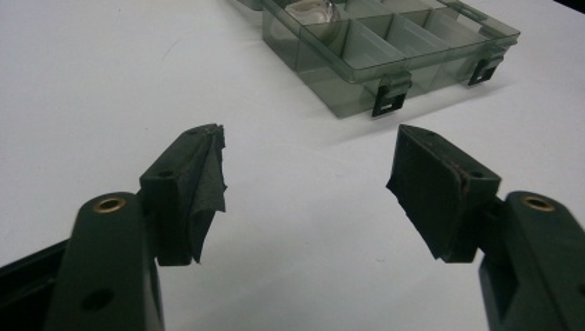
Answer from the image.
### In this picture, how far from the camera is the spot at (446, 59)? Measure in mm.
around 227 mm

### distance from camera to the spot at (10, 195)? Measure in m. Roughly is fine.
around 0.14 m

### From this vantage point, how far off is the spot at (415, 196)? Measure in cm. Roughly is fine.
around 9 cm

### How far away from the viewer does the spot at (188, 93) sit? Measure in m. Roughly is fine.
around 0.21 m

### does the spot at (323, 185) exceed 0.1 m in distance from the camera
yep

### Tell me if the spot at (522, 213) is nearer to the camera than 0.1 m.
yep

